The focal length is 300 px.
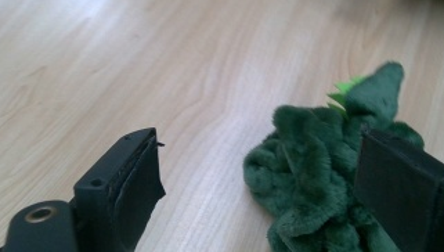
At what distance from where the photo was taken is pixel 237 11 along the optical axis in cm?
31.9

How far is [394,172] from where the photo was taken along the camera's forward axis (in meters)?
0.079

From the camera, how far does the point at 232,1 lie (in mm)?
325

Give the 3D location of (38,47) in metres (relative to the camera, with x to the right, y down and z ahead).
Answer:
(-0.188, -0.080, 0.310)

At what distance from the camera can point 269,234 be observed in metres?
0.203

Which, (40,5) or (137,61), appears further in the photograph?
(40,5)

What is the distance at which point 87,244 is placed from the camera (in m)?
0.069

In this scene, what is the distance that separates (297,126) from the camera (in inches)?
7.71

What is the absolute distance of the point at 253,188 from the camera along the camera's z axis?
215 mm

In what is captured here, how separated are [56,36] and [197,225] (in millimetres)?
244

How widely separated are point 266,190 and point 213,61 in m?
0.141

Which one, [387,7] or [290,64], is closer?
[290,64]

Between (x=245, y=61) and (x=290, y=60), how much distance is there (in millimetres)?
43

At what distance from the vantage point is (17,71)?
0.298m

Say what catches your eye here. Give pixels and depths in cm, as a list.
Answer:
- green plush toy (327,193): 16.7 cm

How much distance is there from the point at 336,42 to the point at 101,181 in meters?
0.282

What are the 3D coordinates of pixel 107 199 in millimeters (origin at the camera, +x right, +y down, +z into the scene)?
(-26, 17, 67)
